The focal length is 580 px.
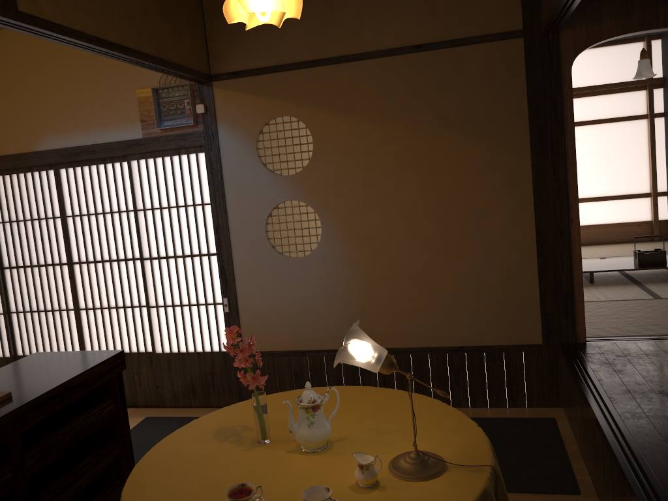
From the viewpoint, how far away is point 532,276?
383cm

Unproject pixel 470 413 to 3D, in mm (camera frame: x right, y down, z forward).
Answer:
(929, 1220, 3930)

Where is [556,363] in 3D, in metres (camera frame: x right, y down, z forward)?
(1.48, 0.86, 3.85)

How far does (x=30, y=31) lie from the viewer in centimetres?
254

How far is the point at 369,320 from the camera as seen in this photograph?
4.11 metres

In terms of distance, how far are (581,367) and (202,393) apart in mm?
2750

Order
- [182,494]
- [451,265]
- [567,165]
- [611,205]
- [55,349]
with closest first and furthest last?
[182,494] < [567,165] < [451,265] < [55,349] < [611,205]

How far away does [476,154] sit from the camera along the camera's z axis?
381 cm

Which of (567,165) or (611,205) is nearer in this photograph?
(567,165)

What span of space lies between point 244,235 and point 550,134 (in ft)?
7.24

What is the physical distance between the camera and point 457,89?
379 cm

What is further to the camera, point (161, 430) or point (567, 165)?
point (161, 430)

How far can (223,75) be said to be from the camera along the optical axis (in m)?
4.13

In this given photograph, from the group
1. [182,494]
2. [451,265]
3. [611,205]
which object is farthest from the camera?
[611,205]

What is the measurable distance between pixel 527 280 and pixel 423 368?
0.94 m

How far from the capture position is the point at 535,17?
3628 mm

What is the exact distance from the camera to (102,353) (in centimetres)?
271

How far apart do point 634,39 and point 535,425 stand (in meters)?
5.73

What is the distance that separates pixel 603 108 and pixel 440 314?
361 inches

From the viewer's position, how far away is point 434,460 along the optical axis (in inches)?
76.4

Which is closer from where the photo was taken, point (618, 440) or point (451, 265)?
point (618, 440)

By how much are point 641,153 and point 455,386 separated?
9285 mm

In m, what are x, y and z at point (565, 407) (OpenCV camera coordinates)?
(1.51, 1.13, 3.77)
